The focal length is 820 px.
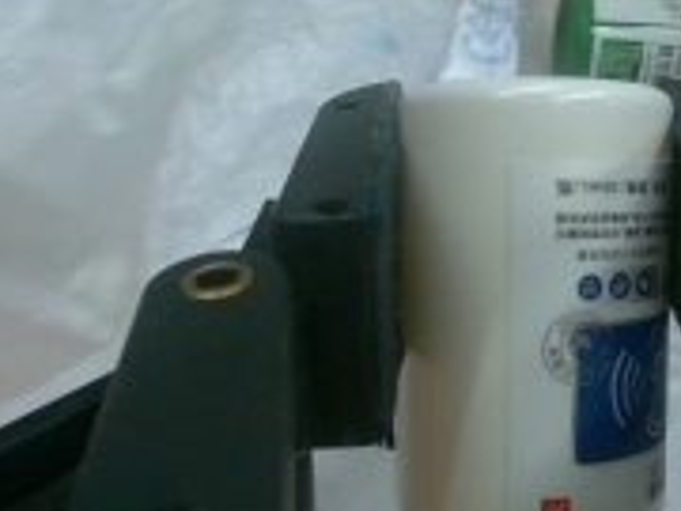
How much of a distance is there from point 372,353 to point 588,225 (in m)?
0.029

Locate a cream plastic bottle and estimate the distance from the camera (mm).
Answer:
(535, 357), 92 mm

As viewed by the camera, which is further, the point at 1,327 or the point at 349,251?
the point at 1,327

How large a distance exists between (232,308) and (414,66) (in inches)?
7.69

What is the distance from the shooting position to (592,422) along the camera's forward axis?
92mm

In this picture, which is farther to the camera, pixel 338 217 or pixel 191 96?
pixel 191 96

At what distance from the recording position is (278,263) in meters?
0.082

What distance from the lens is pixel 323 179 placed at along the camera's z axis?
8.7 cm

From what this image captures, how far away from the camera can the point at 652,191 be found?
9.2cm

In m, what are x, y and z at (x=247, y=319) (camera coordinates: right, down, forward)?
(-0.008, 0.005, 0.074)

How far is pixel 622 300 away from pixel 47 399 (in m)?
0.154

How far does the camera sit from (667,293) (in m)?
0.094

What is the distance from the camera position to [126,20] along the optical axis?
0.266m

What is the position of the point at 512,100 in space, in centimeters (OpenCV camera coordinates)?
(2.0, -1.8, 9.1)

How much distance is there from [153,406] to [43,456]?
17mm

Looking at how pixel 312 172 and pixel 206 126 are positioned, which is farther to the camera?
pixel 206 126

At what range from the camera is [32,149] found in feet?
0.798

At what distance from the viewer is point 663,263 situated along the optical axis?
93 millimetres
